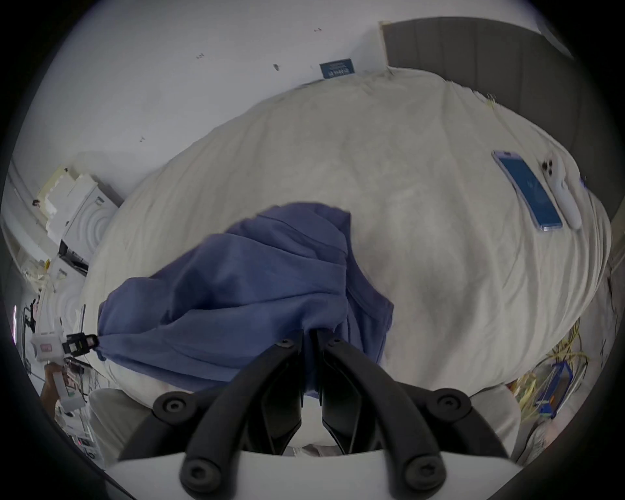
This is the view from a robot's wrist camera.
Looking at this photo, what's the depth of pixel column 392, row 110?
~11.4in

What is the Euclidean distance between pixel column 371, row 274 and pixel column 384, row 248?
~1.1in

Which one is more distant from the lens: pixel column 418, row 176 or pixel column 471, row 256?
Pixel column 418, row 176

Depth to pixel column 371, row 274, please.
~6.1in

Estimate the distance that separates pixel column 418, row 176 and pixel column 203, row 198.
~14.7in

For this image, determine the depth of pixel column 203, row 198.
~12.6in

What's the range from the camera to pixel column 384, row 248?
~6.4in

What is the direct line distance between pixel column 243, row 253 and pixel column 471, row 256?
~8.1in

